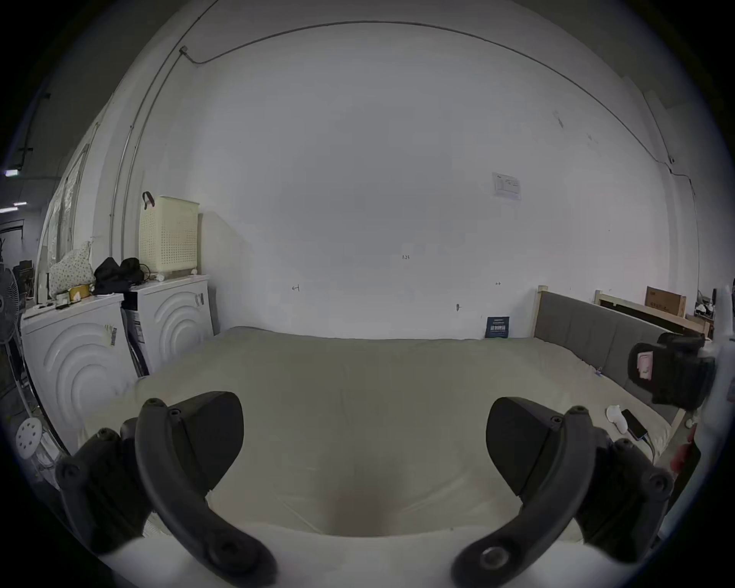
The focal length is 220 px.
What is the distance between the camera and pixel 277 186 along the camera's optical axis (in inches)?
45.26

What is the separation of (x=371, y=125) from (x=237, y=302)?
1429 millimetres

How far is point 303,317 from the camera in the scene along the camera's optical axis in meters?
1.286

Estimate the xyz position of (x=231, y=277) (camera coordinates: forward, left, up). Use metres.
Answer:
(1.262, 0.911, 0.117)

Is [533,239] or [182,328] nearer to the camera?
[182,328]

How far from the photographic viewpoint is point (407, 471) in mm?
376

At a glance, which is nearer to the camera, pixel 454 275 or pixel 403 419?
pixel 403 419

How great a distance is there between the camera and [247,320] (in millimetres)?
1306

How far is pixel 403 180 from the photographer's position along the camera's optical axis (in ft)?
3.717

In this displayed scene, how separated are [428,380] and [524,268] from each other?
3.425ft

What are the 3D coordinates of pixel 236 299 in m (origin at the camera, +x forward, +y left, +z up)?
(1.286, 0.884, -0.031)

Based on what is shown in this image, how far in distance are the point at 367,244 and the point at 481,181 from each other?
828 millimetres

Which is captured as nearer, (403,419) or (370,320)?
(403,419)

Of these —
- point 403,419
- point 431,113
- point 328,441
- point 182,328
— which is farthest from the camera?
point 431,113

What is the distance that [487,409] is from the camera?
56.6cm

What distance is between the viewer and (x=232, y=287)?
1.274 m

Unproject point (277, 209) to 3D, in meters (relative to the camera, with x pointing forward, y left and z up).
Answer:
(1.176, 0.544, 0.518)

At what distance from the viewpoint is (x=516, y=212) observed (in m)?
1.138

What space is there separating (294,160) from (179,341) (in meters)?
1.248

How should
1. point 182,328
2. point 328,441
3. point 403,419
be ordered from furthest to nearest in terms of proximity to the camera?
point 182,328 → point 403,419 → point 328,441

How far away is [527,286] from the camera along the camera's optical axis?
1212 mm

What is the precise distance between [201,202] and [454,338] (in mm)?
1979

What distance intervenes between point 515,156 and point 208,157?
2188mm
